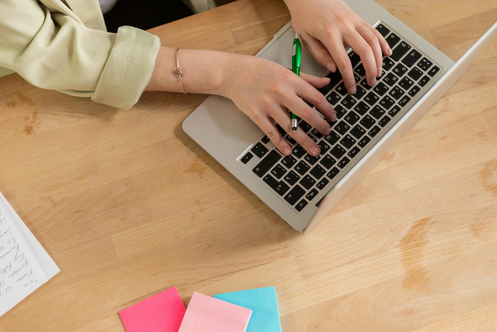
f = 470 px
### From the image, estimate how long the laptop keyboard really is. (Unit: metres)
0.256 m

### Check the length of the green ballpoint pen. (Unit: metres)
0.130 m

### Quick check: the green ballpoint pen wider than 0.02 m?
no

